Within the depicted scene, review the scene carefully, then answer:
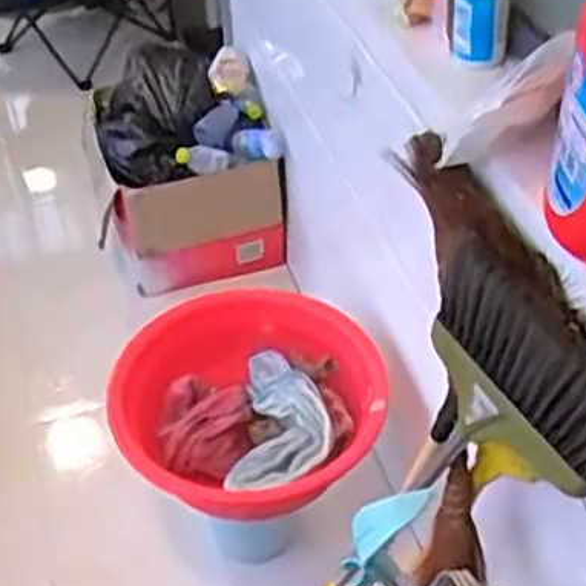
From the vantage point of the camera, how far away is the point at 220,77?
2.10 meters

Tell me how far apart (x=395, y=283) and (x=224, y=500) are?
1162mm

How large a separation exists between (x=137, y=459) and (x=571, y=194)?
35.93 inches

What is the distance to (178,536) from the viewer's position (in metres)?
2.41

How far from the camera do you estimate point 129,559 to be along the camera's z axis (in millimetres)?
2436

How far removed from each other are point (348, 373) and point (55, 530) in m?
1.19

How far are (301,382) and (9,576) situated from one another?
128.8 centimetres

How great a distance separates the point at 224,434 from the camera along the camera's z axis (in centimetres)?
155.5

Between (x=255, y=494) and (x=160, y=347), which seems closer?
(x=255, y=494)

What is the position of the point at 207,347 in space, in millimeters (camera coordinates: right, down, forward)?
(-155, 99, 1656)

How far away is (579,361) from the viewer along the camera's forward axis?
94.0cm

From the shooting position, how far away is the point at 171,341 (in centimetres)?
164.6

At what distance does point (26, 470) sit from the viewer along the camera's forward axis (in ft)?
8.01

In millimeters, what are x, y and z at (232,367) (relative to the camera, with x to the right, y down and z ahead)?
(-111, 137, 1674)

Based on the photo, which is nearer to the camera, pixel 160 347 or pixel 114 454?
pixel 160 347

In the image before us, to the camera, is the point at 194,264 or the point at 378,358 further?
the point at 194,264

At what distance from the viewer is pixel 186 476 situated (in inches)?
59.88

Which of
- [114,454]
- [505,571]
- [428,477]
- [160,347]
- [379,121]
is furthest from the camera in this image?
[114,454]

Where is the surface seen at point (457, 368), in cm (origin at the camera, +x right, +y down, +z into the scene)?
(20.4, 9.4, 111.8)

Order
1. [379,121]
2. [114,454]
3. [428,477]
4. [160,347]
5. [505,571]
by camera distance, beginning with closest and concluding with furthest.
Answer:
[428,477] → [505,571] → [160,347] → [379,121] → [114,454]

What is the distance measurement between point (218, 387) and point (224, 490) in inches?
8.68

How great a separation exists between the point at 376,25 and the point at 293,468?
28.22 inches

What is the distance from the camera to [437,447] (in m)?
1.17
